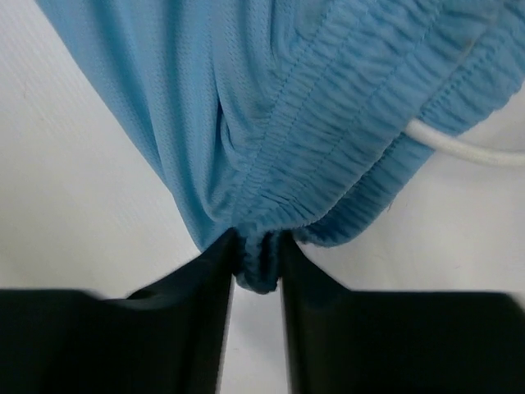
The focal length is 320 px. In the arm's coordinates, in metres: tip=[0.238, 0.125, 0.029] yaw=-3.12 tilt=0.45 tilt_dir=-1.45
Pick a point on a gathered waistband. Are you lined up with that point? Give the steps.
Gathered waistband: pixel (344, 157)
Where the gripper would land: (257, 236)
Error right in the picture ≈ 0.036 m
Error up in the picture ≈ 0.039 m
Picture right, in the arm's axes = (cos(yaw), sin(yaw)) = (cos(-3.12), sin(-3.12)) = (-1.000, -0.022)
Picture up, in the arm's axes = (-sin(yaw), cos(yaw)) = (0.022, -1.000)
Move = error right * picture right + error up * picture up = 0.036 * (-1.000, -0.022) + 0.039 * (0.022, -1.000) = (-0.035, -0.040) m
New position = tip + move = (0.238, 0.125) + (-0.035, -0.040) = (0.203, 0.085) m
Length of the move = sqrt((-0.035)^2 + (-0.040)^2) = 0.053 m
Lined up (within 0.02 m)? 0.053 >= 0.02, so no
